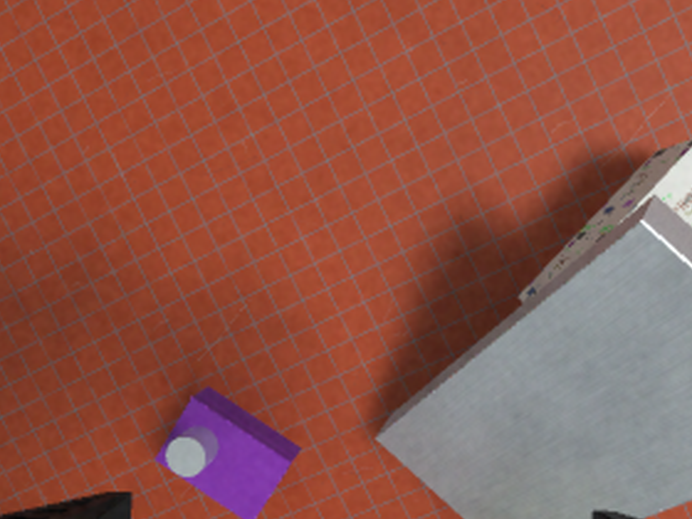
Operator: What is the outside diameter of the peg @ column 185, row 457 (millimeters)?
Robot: about 23 mm
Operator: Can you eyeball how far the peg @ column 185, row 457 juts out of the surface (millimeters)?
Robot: about 20 mm
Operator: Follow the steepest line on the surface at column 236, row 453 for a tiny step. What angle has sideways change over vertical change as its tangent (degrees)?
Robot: about 90°
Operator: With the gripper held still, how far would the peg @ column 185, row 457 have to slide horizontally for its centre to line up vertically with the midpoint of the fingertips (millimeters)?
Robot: about 141 mm
